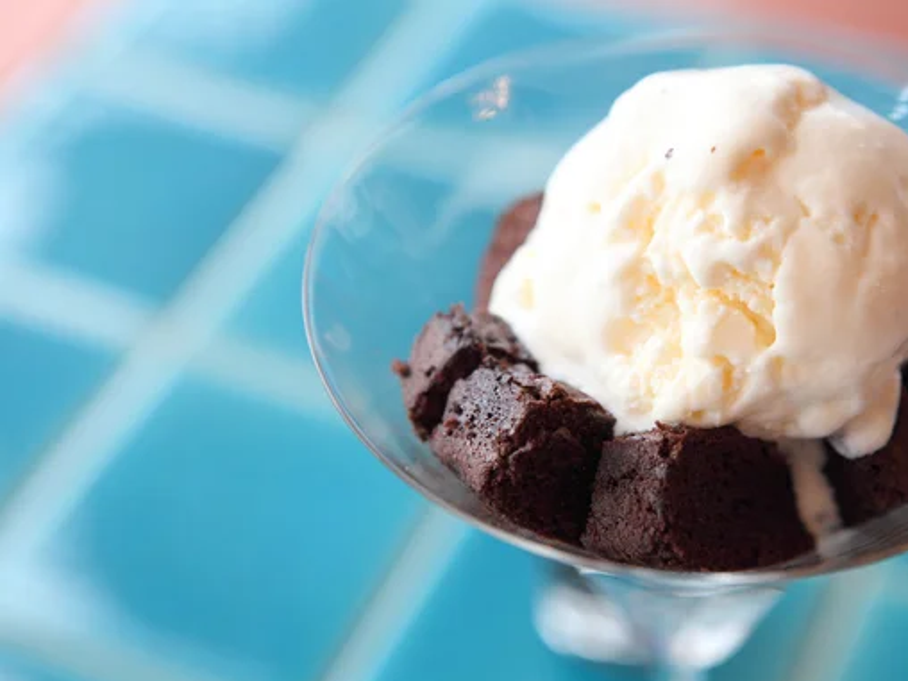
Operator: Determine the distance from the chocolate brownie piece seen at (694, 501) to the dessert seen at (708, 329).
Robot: 0.023 meters.
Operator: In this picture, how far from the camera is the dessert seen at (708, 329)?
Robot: 0.238 meters.
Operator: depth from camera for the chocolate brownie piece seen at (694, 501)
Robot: 0.236 meters.
